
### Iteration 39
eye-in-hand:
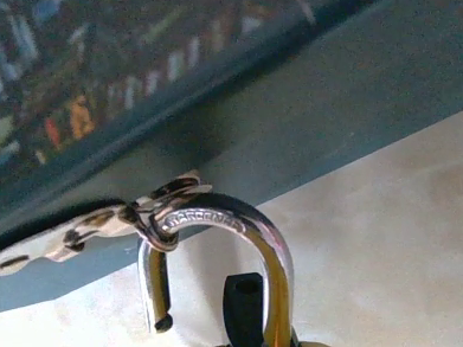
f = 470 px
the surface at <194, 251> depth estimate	12.4cm

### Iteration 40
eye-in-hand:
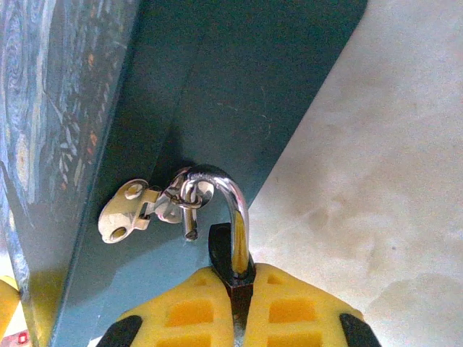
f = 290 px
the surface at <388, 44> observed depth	8.9cm
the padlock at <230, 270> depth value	8.4cm
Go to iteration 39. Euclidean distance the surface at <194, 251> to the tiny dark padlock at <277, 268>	4.9cm
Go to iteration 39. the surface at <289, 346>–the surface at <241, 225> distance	2.4cm

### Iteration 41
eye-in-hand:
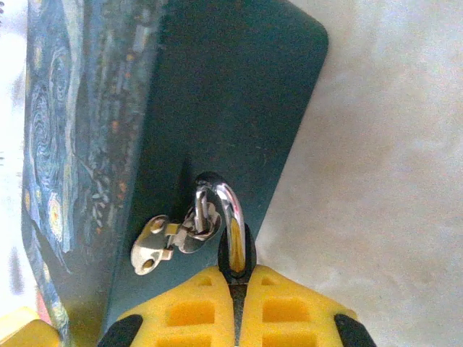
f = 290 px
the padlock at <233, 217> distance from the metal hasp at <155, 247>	2.9cm
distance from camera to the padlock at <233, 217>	8.4cm
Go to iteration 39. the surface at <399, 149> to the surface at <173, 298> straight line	7.1cm
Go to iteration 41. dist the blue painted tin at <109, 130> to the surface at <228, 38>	4.4cm

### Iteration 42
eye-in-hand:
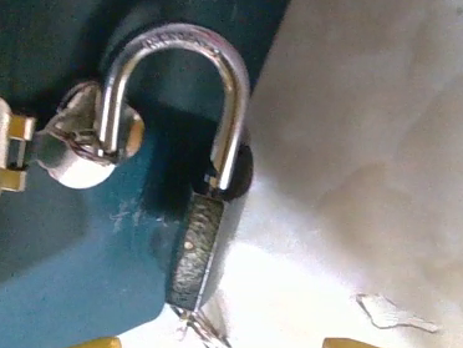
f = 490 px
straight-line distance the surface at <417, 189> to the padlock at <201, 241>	4.5cm
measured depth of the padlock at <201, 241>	10.6cm
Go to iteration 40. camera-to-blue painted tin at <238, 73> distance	7.5cm
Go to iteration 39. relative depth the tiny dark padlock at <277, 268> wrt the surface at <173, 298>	-4.8cm
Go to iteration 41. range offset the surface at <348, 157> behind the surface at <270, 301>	4.0cm
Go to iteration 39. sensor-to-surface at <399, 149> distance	10.1cm
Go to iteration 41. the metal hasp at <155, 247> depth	9.3cm
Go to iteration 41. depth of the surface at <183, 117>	7.9cm
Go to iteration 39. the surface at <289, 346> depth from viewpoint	8.2cm
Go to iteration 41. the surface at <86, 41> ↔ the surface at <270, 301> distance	10.0cm
